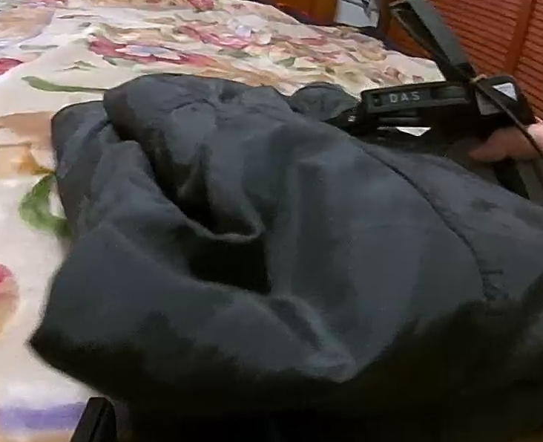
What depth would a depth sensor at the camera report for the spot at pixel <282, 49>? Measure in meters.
0.955 meters.

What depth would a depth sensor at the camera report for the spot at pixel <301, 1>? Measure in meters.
1.867 meters.

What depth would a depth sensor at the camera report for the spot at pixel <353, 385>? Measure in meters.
0.089 meters.

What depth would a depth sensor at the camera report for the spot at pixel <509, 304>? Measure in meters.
0.108 meters.

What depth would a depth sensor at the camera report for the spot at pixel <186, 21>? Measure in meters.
1.106 meters.

